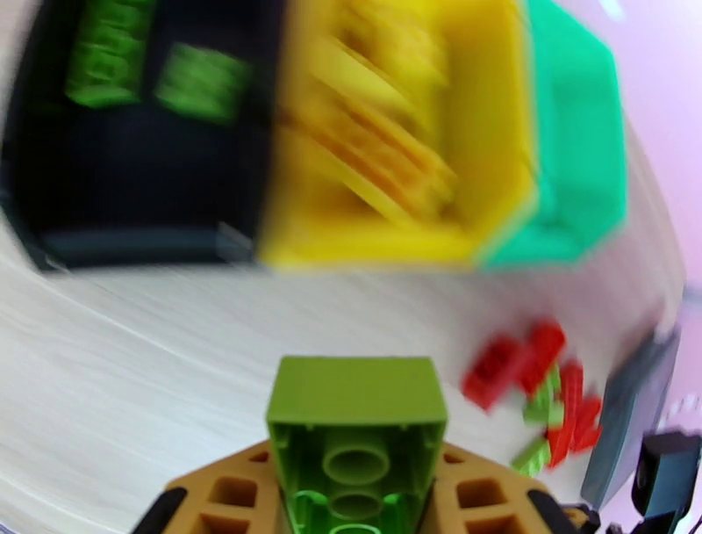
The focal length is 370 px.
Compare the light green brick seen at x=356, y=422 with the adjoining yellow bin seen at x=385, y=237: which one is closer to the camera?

The light green brick.

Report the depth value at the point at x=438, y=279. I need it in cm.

24.8 cm.

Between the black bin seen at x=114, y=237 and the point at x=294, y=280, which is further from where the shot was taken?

The point at x=294, y=280.

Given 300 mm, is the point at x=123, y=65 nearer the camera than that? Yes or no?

Yes.

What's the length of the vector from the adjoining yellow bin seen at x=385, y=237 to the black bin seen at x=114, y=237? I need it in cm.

12.5 cm.

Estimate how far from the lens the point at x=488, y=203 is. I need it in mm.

185 mm.

